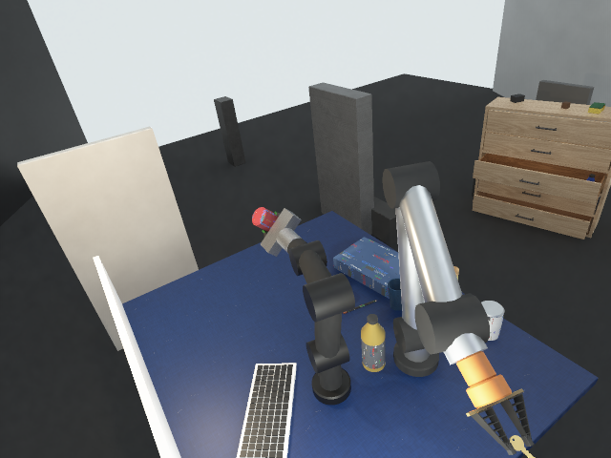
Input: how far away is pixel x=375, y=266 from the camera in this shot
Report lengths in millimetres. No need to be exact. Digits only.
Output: 1545
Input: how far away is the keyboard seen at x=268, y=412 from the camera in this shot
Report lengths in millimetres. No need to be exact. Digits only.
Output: 1122
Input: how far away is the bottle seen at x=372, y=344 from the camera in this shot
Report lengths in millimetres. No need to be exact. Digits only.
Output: 1148
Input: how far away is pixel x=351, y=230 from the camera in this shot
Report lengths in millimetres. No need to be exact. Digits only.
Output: 1868
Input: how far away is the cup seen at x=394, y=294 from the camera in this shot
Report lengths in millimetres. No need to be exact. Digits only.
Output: 1365
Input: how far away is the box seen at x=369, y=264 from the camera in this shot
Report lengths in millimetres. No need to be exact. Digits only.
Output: 1559
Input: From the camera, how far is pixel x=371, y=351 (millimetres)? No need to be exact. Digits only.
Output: 1164
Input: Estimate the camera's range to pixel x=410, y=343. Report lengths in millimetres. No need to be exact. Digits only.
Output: 1118
